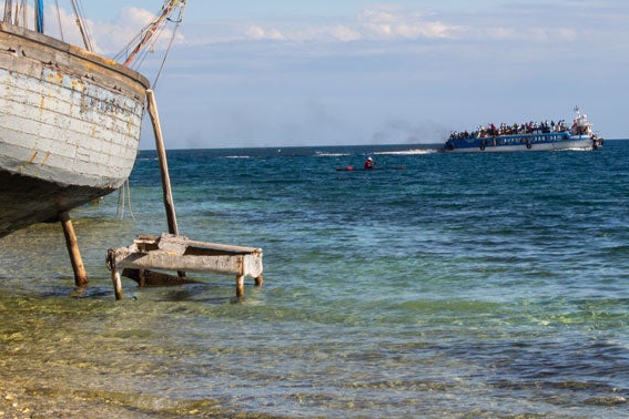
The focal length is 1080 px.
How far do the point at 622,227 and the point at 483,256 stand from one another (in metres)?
9.11

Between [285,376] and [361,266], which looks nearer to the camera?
[285,376]

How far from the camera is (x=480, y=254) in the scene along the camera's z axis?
85.6ft

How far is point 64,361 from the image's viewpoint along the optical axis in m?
13.2

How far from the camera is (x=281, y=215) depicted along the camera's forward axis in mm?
42535

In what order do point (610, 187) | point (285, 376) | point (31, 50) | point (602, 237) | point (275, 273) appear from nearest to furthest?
point (285, 376) < point (31, 50) < point (275, 273) < point (602, 237) < point (610, 187)

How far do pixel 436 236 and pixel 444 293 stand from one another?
1217 cm

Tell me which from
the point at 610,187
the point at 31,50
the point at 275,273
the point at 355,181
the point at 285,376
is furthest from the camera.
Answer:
the point at 355,181

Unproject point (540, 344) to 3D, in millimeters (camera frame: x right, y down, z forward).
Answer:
(2991, 1782, 14169)

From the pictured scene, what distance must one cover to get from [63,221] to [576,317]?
9625 millimetres

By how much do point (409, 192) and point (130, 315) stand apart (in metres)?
41.6

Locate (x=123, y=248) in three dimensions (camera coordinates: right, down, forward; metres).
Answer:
(-3.26, 0.67, 18.98)

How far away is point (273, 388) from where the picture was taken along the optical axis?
38.5 ft

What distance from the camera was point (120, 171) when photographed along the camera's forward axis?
2001cm

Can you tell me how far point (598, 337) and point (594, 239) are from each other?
1518cm

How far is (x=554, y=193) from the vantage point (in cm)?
5361

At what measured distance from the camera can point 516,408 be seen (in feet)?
35.3

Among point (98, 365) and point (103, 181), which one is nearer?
point (98, 365)

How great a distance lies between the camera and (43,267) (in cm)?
2430

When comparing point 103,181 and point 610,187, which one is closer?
point 103,181

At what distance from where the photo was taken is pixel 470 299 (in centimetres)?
1841

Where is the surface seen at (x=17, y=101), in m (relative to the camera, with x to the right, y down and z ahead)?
(-4.18, -1.54, 15.60)

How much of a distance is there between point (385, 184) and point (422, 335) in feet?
176
